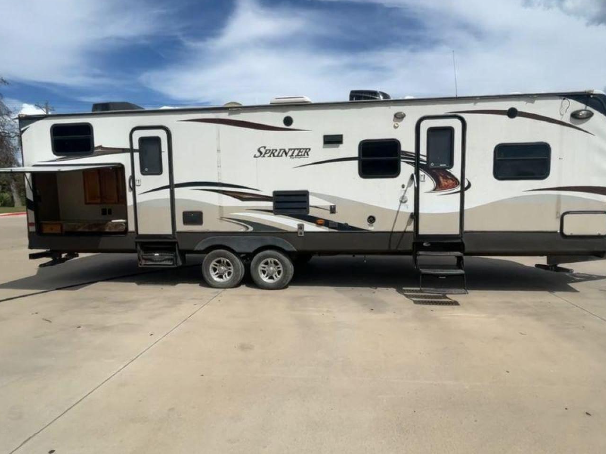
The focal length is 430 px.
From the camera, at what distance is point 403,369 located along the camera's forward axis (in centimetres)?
427

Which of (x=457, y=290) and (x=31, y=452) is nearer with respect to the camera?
(x=31, y=452)

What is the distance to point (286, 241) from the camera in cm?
743

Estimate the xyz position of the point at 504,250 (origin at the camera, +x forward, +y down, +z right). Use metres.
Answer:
(6.84, 0.38, 3.26)

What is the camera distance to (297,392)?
3852 millimetres

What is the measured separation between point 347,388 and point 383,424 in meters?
0.66

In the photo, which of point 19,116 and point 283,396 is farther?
point 19,116

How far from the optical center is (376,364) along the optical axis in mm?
4398

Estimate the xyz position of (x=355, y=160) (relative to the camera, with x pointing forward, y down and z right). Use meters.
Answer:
(7.09, -1.08, 0.87)

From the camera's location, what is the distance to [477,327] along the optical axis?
5.44 metres

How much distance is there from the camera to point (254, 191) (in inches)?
293

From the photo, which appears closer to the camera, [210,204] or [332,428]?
[332,428]

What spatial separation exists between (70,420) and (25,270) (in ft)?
25.3

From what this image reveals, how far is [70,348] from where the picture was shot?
5.05 m

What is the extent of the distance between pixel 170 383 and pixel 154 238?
4.10 meters

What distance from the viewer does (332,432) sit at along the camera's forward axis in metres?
3.22

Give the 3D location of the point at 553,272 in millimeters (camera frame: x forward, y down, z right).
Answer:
(8755, 952, 5240)

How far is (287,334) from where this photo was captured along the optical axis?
5335 mm

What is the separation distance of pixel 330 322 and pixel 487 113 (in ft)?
13.4

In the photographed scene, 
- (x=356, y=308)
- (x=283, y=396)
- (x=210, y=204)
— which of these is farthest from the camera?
(x=210, y=204)

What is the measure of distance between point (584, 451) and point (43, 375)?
4.68 metres

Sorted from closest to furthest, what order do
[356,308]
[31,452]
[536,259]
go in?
1. [31,452]
2. [356,308]
3. [536,259]

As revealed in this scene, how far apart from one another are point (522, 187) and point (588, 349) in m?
2.85
